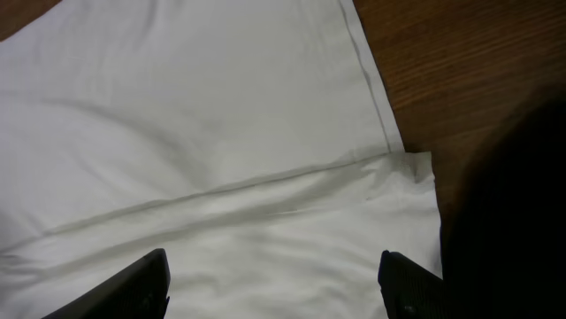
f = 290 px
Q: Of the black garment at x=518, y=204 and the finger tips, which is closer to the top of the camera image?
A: the black garment at x=518, y=204
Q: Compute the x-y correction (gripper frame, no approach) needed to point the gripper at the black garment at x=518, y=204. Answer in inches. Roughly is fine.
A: right by 6, then down by 1
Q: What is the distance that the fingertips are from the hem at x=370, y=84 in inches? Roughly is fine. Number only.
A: 6
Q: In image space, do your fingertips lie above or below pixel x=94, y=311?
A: above
